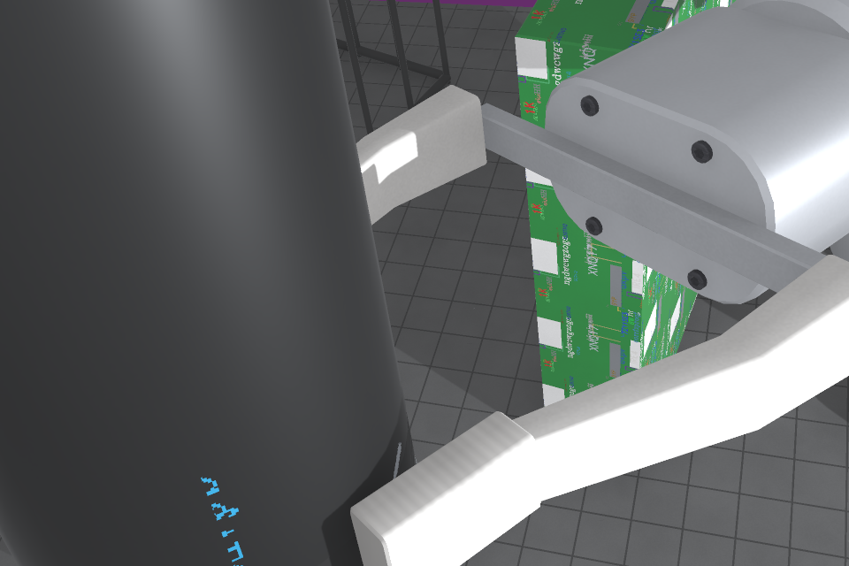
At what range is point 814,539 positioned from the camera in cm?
55.0

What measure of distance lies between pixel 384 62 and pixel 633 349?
450mm

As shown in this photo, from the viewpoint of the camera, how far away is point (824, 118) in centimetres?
22.5

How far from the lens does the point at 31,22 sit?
0.106 metres

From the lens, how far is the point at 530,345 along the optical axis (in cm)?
66.2

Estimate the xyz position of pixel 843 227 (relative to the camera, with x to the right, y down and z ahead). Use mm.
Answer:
(97, -13, 239)

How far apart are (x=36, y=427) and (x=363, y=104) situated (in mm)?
641

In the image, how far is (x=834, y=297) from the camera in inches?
7.50

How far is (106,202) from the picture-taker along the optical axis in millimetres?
120

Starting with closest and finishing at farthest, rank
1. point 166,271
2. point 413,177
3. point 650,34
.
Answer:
point 166,271, point 413,177, point 650,34

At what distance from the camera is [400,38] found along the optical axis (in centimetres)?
76.9

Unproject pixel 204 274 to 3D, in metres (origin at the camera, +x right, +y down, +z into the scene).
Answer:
(-0.028, -0.001, 0.131)

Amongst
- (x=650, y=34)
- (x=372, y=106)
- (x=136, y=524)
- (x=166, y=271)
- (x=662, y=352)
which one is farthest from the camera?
(x=372, y=106)

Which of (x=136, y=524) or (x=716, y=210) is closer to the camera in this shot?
(x=136, y=524)

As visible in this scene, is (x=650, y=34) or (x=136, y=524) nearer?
(x=136, y=524)

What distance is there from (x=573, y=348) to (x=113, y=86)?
17.19 inches

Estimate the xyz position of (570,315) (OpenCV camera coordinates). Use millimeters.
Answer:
(73, 16, 512)

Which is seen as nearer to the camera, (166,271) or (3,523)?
(166,271)

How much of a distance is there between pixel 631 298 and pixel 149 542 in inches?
14.17

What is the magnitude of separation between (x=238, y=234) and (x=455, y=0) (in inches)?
89.97

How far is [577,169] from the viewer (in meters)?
0.253

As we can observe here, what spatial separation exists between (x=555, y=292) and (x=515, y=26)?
453mm

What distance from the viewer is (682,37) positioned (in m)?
0.257
